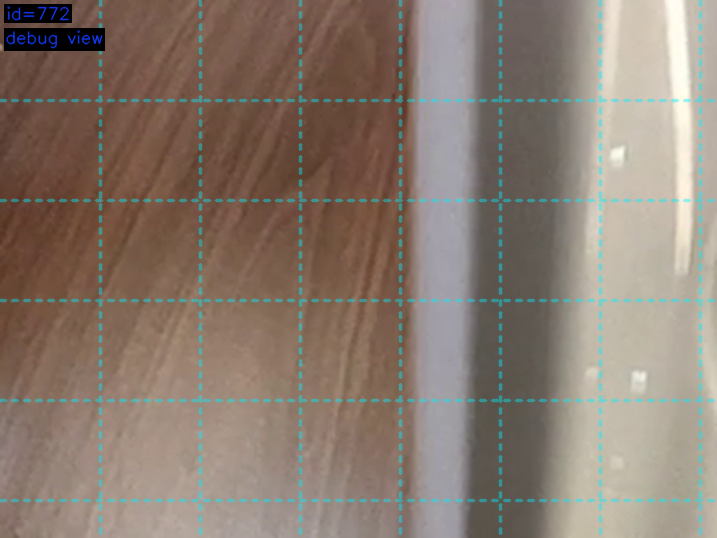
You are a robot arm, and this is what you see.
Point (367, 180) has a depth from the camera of 30.4 cm.
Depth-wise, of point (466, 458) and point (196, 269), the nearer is point (466, 458).
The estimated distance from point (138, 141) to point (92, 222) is 3.1 cm.
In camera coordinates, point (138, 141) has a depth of 25.2 cm.
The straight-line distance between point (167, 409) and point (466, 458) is 19.0 cm.
